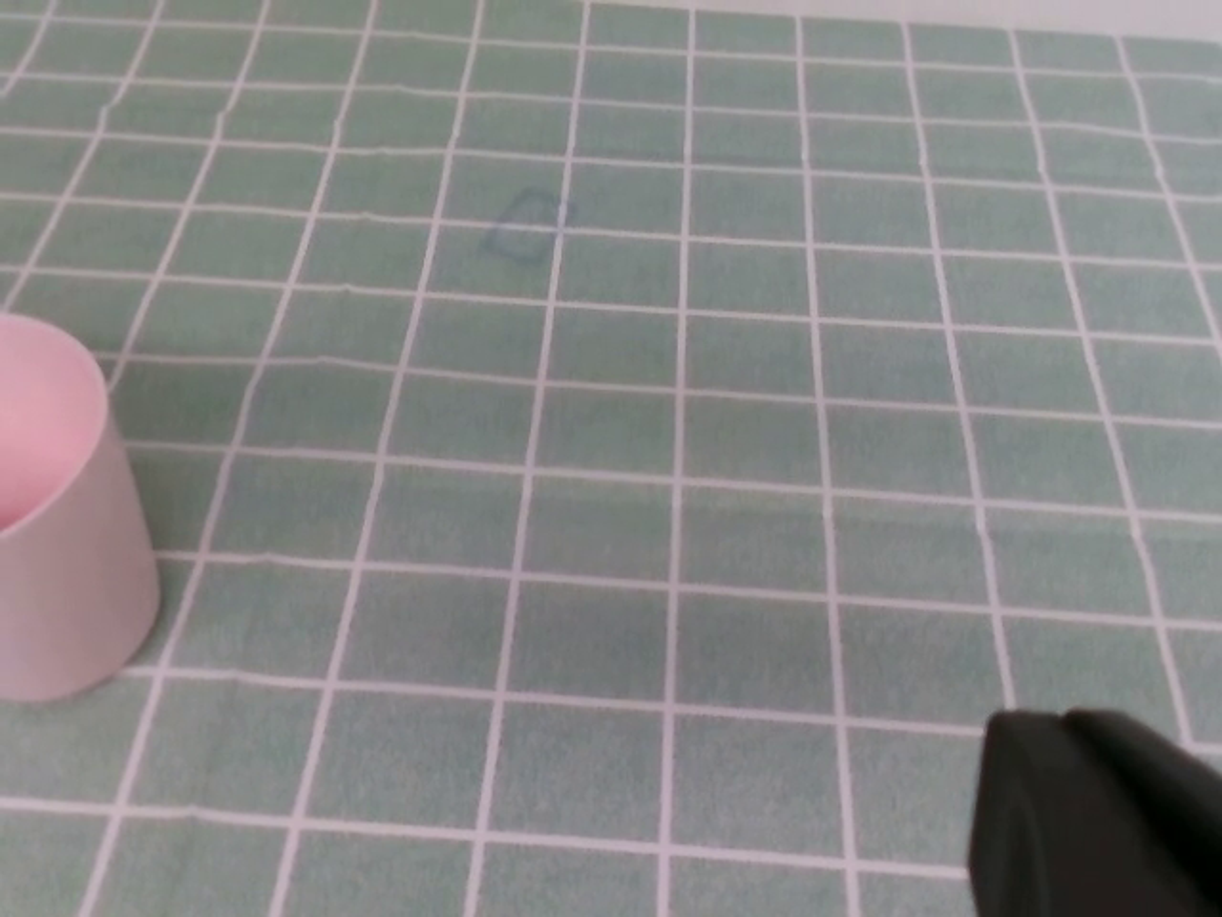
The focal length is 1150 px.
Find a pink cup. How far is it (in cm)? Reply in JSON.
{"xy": [79, 564], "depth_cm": 28.3}
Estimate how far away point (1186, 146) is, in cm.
49.3
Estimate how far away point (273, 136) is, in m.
0.477
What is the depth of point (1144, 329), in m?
0.428
